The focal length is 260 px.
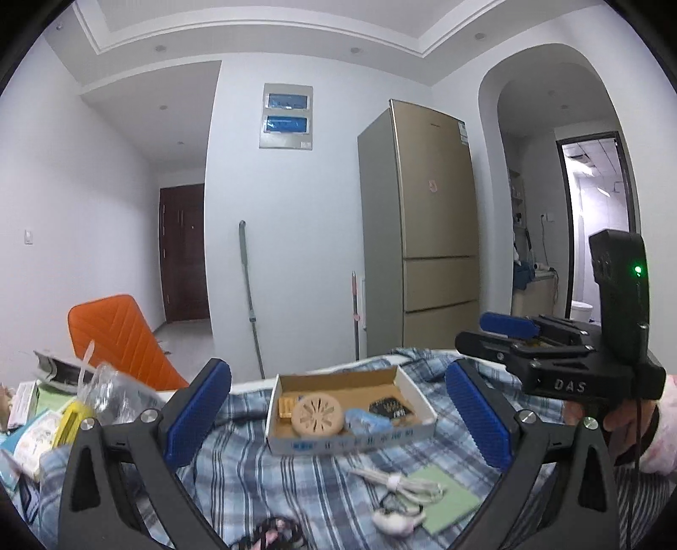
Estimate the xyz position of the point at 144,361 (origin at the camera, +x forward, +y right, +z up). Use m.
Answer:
(0.726, -0.711, -0.277)

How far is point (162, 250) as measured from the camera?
3425mm

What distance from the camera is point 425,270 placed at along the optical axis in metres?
1.204

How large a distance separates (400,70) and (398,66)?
6.4 cm

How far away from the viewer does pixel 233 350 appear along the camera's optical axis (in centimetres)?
142.3

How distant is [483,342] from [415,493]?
20.6 centimetres

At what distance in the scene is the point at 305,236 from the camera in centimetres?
150.5

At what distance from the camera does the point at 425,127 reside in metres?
1.117

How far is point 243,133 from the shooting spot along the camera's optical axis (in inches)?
51.16

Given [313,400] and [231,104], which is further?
[231,104]

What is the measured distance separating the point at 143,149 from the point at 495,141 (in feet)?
12.645

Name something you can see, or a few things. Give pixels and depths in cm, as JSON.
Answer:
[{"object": "gold fridge", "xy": [431, 229], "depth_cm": 118.7}, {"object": "round tan disc", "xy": [317, 414], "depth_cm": 35.9}, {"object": "shallow cardboard box", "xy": [406, 383], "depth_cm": 44.5}, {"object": "blue-and-white plaid shirt", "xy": [262, 469], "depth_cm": 26.8}]

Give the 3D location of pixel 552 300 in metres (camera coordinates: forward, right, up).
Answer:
(1.802, 1.981, -0.142)

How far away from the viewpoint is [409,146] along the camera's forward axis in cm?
110.3

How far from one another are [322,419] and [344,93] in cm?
190.7

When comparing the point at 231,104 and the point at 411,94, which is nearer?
the point at 231,104

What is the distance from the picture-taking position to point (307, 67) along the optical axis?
1350 millimetres

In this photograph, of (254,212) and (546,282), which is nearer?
(254,212)
